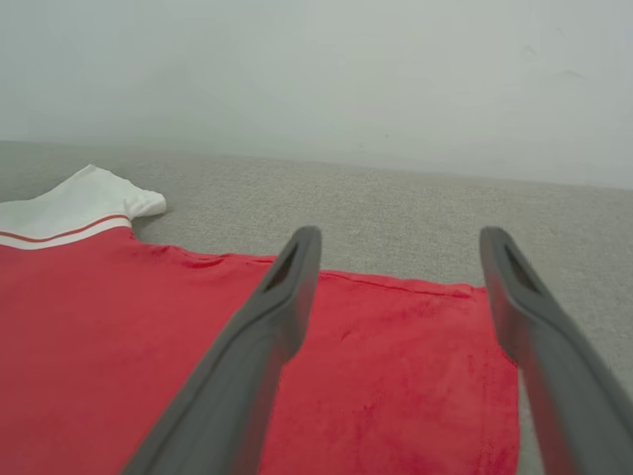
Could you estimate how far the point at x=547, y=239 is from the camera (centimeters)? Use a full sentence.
The image puts the point at x=547, y=239 at a depth of 29.1 cm.
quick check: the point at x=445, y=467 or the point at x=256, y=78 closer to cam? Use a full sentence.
Of the point at x=256, y=78 and the point at x=445, y=467, the one nearer the lens is the point at x=445, y=467.
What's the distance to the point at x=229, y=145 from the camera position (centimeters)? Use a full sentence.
The point at x=229, y=145 is at a depth of 65.9 cm.
